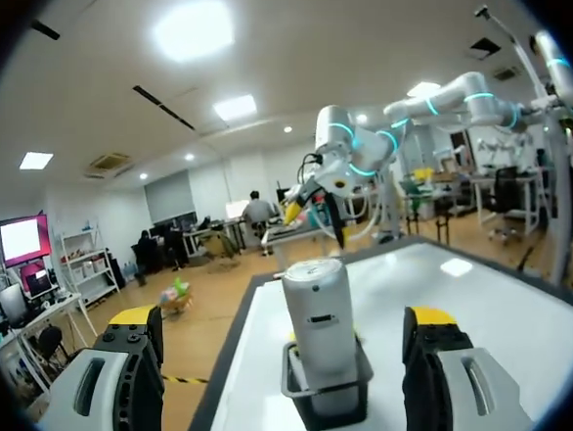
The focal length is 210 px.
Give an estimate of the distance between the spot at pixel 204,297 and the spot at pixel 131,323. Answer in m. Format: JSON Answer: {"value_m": 2.84}
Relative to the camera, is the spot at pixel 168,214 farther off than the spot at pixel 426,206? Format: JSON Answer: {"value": true}
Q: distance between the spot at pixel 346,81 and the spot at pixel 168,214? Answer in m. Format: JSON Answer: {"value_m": 5.08}
